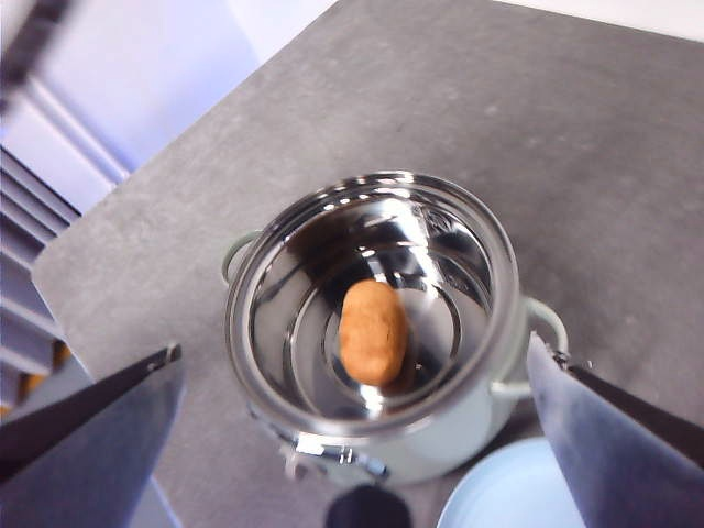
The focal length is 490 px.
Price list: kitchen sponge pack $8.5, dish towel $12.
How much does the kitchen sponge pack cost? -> $8.5
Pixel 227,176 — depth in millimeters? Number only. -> 734
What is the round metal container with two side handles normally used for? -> Cooking or holding food
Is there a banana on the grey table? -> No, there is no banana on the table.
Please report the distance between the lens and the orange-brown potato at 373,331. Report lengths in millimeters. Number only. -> 399
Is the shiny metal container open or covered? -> Open
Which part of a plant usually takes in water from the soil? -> The roots
